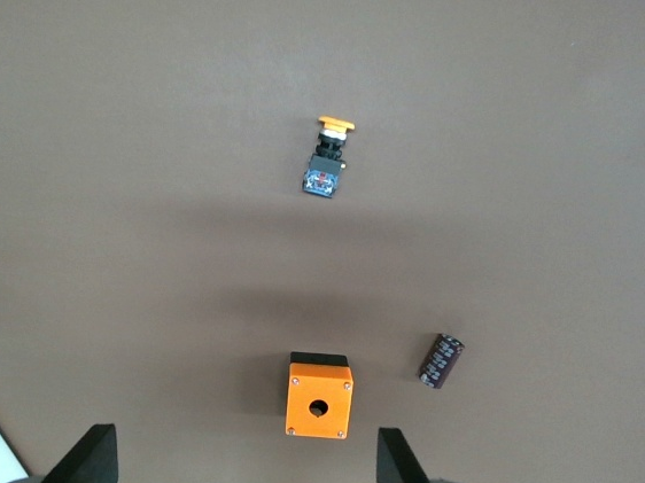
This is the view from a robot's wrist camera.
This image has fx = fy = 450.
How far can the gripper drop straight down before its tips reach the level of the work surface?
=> 14.6 inches.
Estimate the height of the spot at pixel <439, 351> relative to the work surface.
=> 0.7 inches.
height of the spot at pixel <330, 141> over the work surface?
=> 0.9 inches.
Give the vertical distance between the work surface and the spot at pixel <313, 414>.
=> 2.5 inches.
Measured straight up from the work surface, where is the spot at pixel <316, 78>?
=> 0.0 inches.
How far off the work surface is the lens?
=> 20.1 inches.
